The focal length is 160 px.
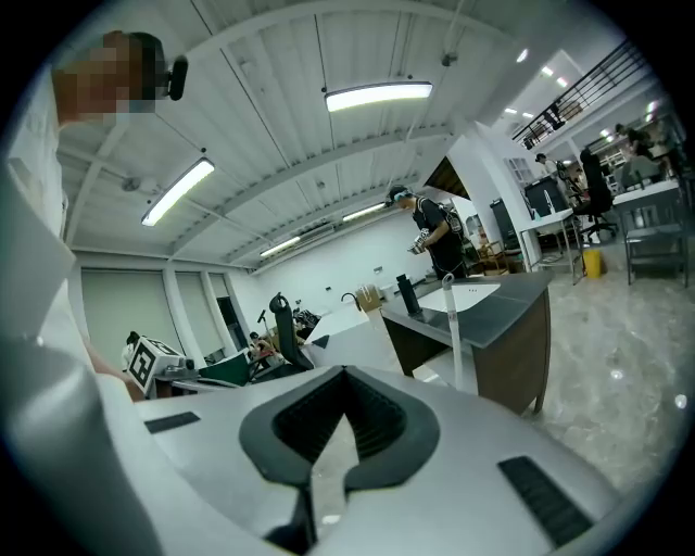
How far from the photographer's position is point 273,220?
3.32 meters

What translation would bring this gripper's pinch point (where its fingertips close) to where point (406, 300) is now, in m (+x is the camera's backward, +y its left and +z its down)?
(-0.565, -0.257, 0.019)

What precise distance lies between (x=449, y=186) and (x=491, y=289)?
455.8 cm

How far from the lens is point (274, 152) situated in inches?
66.83

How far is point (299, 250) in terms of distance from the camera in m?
4.56

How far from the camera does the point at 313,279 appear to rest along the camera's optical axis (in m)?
4.72

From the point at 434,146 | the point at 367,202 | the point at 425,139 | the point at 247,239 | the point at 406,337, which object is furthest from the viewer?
the point at 367,202

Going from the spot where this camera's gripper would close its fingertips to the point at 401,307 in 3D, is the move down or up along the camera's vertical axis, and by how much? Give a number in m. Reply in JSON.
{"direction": "down", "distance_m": 0.080}

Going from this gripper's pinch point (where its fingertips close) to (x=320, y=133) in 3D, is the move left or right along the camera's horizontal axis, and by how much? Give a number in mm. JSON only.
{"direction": "left", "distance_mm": 339}

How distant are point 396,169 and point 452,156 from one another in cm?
118.9

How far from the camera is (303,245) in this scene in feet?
14.95

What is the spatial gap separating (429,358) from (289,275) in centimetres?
441.6

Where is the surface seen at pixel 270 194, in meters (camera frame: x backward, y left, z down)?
(-2.468, 1.316, -1.521)

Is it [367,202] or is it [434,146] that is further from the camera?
[367,202]

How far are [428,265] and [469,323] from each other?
193.69 inches

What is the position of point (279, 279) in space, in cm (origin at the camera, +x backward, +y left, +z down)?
(-474.7, 205.6, -11.4)

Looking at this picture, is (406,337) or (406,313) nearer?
(406,313)

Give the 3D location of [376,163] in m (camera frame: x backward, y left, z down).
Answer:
(-2.669, -0.540, -2.267)

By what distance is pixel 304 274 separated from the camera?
472.8cm

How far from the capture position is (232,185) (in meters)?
1.86

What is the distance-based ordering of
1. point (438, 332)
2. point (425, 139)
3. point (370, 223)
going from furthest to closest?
1. point (370, 223)
2. point (425, 139)
3. point (438, 332)

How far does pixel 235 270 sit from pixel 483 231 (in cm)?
631.7

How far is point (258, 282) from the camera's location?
15.585ft

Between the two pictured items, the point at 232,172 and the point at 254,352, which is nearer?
the point at 232,172

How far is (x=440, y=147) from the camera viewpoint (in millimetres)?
2368

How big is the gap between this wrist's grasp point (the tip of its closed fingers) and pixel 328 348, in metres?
1.61

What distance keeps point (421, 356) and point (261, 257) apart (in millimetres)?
4761
